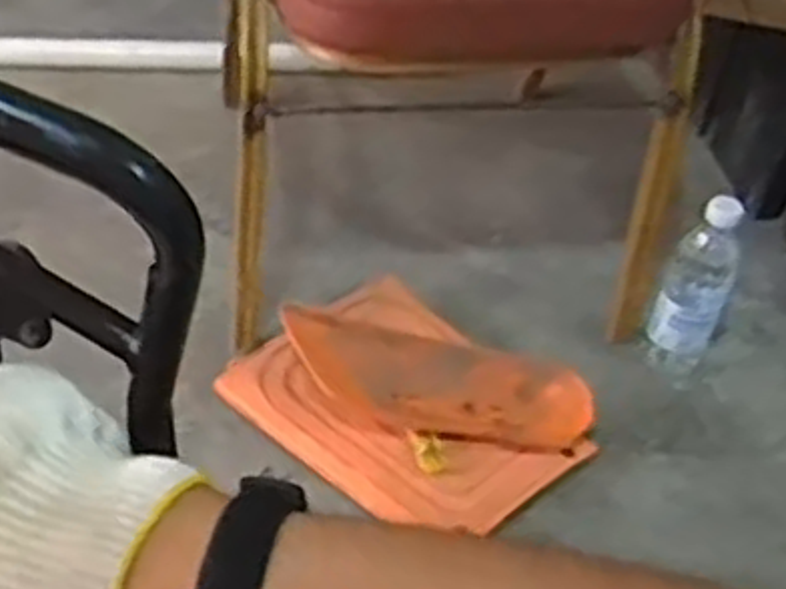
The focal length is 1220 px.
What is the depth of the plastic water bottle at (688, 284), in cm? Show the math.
Opposite edges: (730, 195), (668, 371)
Physical size: about 20.9 cm
Size in the image = sqrt((730 - 668)^2 + (371 - 195)^2) = 187 px
Distance = focal length * physical size / size in the image = 1220 * 20.9 / 187 = 136.4 cm
